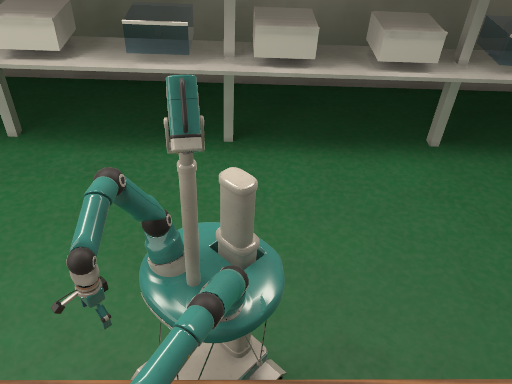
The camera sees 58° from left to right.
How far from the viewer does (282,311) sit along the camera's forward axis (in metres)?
2.66

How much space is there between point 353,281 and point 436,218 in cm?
92.3

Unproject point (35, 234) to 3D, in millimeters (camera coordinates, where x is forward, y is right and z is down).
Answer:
(3039, -1439, 277)

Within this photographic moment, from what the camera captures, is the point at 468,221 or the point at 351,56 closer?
the point at 468,221

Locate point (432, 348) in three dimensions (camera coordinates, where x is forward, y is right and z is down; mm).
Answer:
(2520, 955, 847)

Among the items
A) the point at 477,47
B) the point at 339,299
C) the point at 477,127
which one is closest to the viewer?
the point at 339,299

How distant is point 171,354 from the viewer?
1019 millimetres

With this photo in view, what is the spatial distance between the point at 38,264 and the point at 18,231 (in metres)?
0.36

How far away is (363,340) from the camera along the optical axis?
99.94 inches

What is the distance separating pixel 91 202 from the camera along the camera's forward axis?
1.28 m

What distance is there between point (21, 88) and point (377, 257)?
12.206 feet

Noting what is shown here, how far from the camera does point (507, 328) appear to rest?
264.2 cm

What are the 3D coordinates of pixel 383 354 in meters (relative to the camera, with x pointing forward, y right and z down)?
(2.478, 0.678, 0.864)

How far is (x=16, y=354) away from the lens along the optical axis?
2.38 metres

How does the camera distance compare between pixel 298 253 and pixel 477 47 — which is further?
pixel 477 47

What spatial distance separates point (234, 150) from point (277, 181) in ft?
1.73

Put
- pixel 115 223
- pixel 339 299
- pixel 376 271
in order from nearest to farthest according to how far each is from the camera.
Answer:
pixel 339 299 < pixel 376 271 < pixel 115 223

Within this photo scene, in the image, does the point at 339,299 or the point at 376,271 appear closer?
the point at 339,299

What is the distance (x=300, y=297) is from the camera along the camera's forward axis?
274.4cm

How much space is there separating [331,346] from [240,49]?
230.0cm

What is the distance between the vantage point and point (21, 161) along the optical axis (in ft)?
11.94

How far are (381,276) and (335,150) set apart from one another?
1.38 metres

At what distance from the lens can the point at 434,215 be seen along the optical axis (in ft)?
11.05
